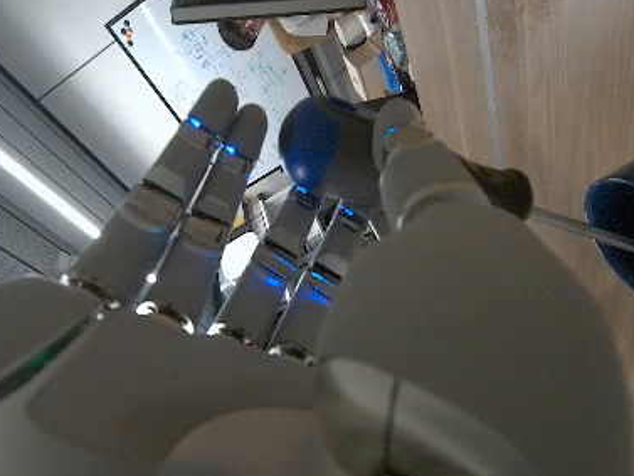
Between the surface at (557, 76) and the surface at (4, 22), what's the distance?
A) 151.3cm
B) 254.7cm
B
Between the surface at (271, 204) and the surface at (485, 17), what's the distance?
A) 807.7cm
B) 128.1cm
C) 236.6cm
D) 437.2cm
C
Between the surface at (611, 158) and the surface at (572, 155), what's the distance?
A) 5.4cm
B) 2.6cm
A
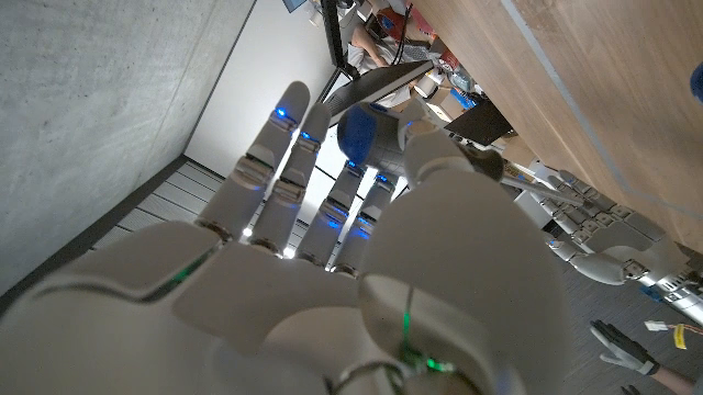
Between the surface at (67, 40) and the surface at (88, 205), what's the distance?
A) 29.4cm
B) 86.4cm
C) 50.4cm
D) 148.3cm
B
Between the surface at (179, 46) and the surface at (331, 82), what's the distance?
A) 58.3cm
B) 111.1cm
B
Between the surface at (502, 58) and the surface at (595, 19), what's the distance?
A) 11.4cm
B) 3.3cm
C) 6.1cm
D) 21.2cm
D
